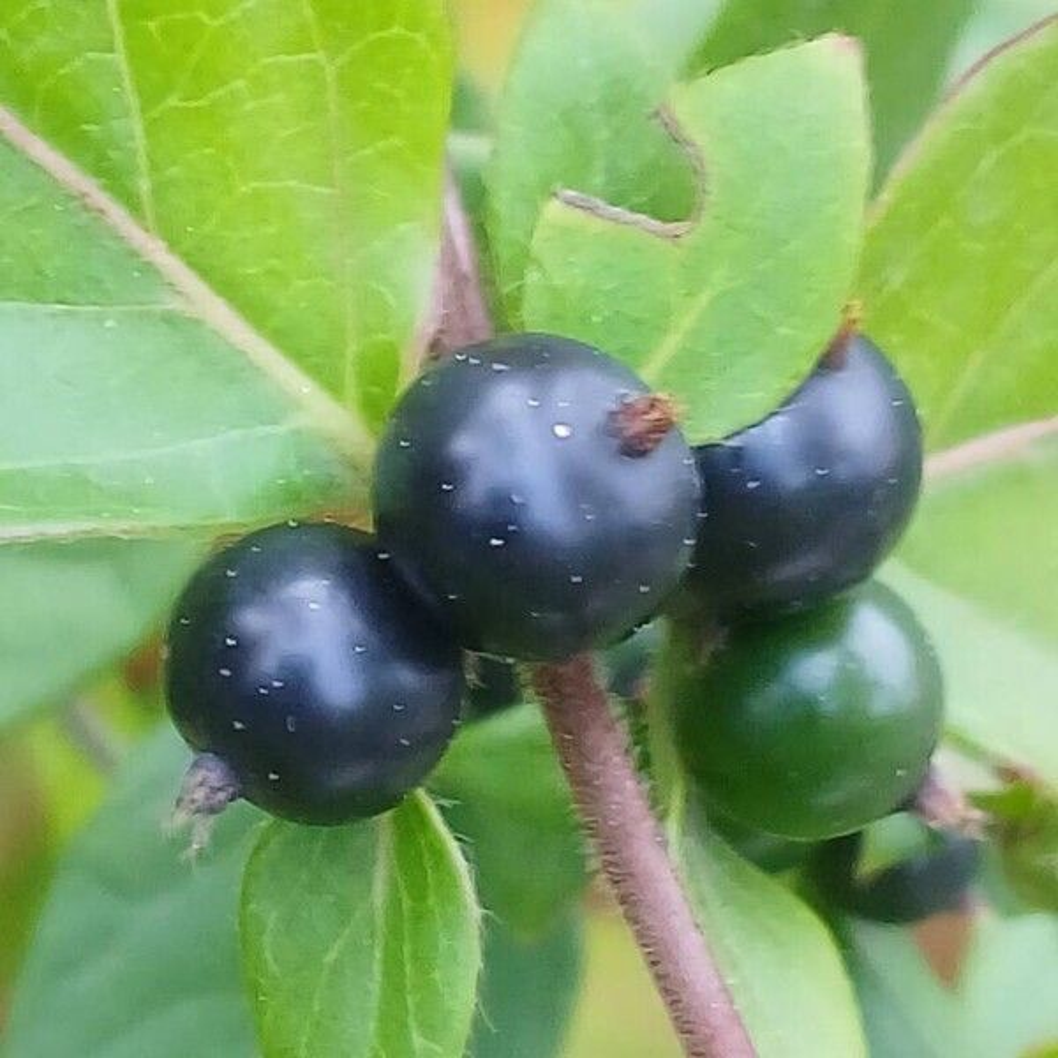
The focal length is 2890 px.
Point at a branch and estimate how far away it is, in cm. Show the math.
Pixel: (607, 753)
Endpoints: (452, 182), (706, 1057)
Span in the image = √((706 − 452)² + (1057 − 182)²) = 911 px
Real span ≈ 1.9 cm
Distance = focal length × real span ÷ span in the image = 2890 × 1.9 ÷ 911 = 6.0 cm
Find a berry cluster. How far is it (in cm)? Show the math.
Pixel: (575, 573)
Endpoints: (173, 632), (877, 563)
Span in the image = √((877 − 173)² + (632 − 563)²) = 707 px
Real span ≈ 1.4 cm
Distance = focal length × real span ÷ span in the image = 2890 × 1.4 ÷ 707 = 5.7 cm
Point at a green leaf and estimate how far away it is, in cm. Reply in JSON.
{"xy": [739, 242], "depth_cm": 5.9}
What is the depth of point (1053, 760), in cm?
6.7
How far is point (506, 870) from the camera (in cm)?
7.7
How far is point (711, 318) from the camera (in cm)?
5.9
